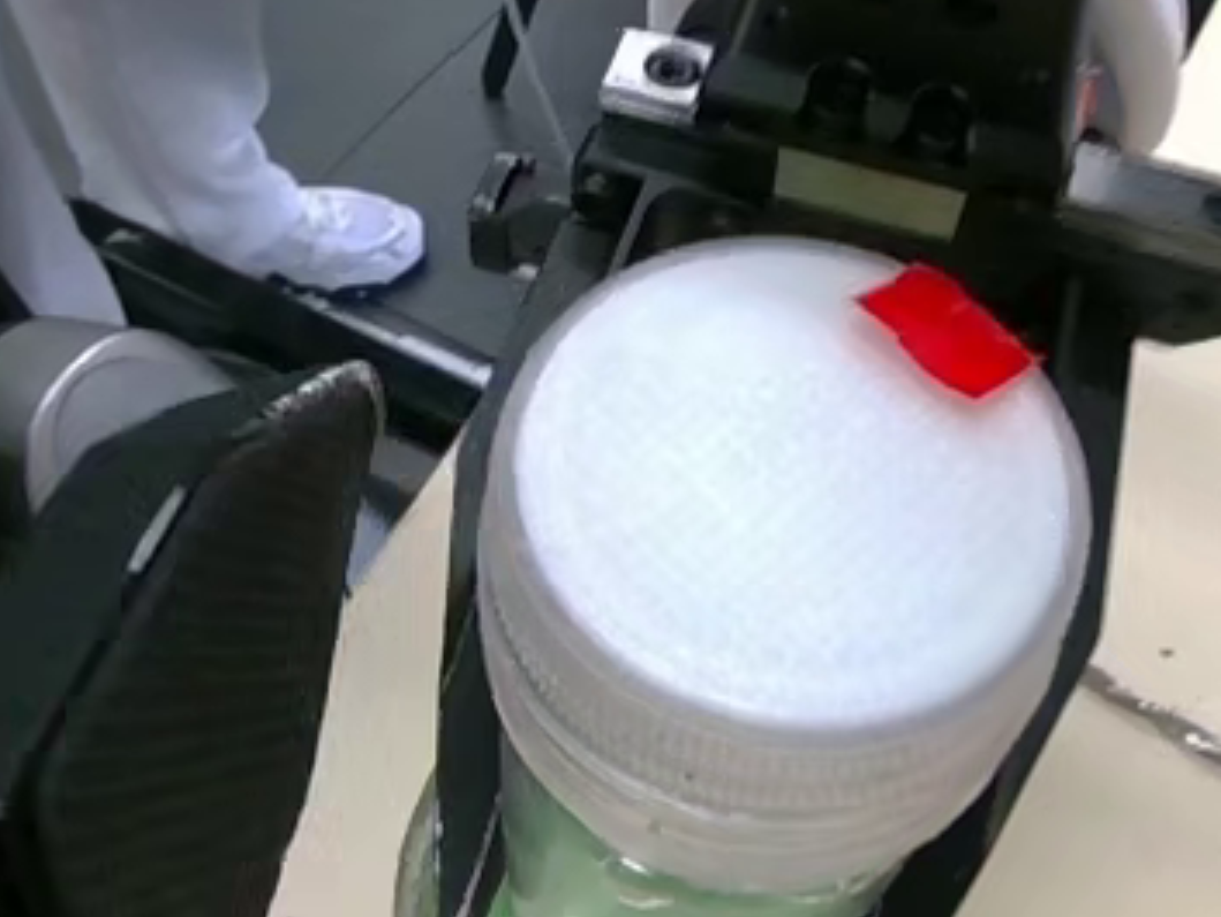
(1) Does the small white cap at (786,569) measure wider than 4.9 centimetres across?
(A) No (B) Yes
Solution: (A)
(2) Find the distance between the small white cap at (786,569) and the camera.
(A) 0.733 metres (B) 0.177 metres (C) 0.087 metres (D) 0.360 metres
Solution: (C)
